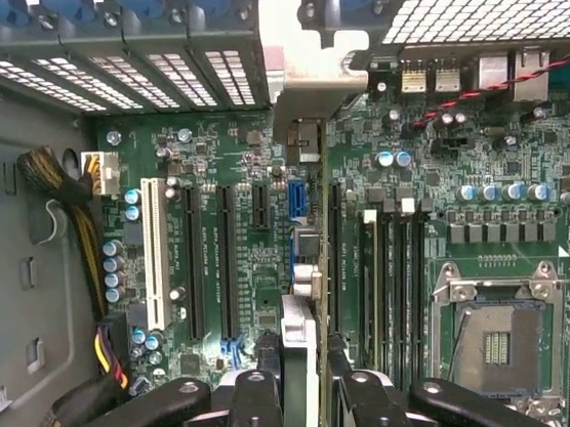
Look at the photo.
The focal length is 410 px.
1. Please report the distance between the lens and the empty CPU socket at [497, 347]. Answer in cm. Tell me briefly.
23.9 cm from the camera.
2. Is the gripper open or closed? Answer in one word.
Closed
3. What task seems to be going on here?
Installing or removing an expansion card
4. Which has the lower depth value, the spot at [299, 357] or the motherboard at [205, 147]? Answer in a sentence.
That would be the spot at [299, 357].
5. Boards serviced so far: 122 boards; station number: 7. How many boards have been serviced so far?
So far, 122 boards have been serviced.
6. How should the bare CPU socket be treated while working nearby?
Avoid touching its delicate contacts
